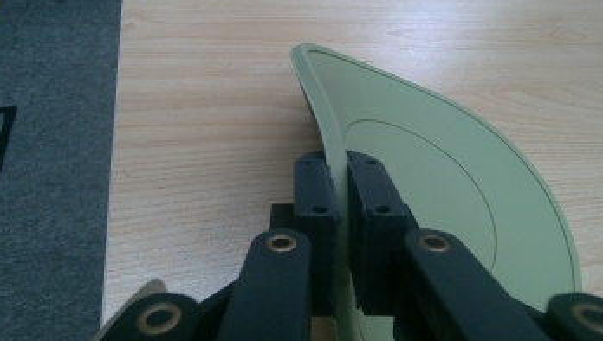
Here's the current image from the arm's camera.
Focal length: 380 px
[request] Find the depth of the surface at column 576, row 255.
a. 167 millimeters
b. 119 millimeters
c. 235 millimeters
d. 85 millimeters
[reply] a. 167 millimeters
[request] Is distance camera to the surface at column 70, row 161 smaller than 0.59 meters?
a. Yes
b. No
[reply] b. No
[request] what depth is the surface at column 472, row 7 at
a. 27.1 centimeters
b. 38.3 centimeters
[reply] a. 27.1 centimeters
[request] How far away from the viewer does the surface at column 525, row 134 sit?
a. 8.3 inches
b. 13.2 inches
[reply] a. 8.3 inches
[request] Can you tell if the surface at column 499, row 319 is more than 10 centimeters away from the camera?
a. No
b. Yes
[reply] a. No
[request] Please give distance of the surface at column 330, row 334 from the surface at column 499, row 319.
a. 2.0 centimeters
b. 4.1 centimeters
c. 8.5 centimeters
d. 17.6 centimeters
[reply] c. 8.5 centimeters
